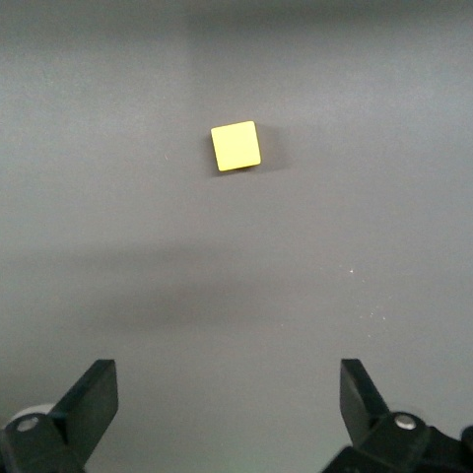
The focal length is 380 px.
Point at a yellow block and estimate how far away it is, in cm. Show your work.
Pixel: (236, 142)
Edges: (232, 124), (240, 166)
Size in pixels = √((240 − 232)² + (166 − 124)²) = 43 px
Physical size ≈ 4.9 cm
Depth = focal length × physical size / size in pixels = 380 × 4.9 / 43 = 43.3 cm
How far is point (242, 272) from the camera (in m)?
0.53
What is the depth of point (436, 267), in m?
0.52
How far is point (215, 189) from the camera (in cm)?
50.4
